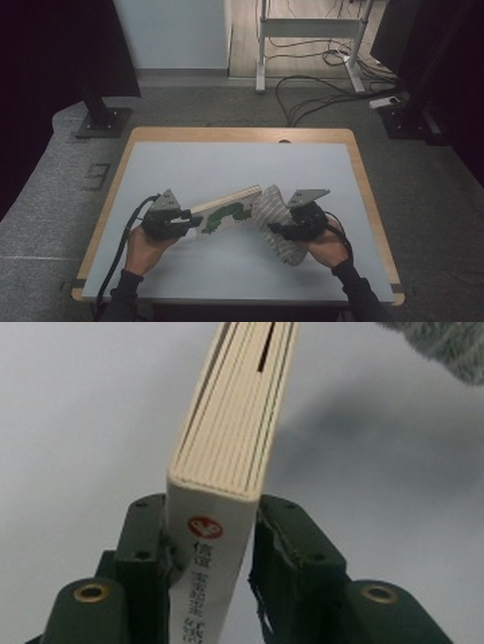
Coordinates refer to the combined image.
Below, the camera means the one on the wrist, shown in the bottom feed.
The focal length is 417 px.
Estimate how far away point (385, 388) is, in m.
0.29
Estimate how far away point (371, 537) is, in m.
0.22
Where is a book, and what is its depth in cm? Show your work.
Pixel: (230, 489)
Edges: (166, 479), (259, 501)
Apparent span = √((259 - 166)² + (501 - 479)²) = 96 px
Physical span ≈ 1.8 cm
Distance from the camera = focal length × physical span / apparent span = 417 × 1.8 / 96 = 7.8 cm
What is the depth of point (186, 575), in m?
0.10
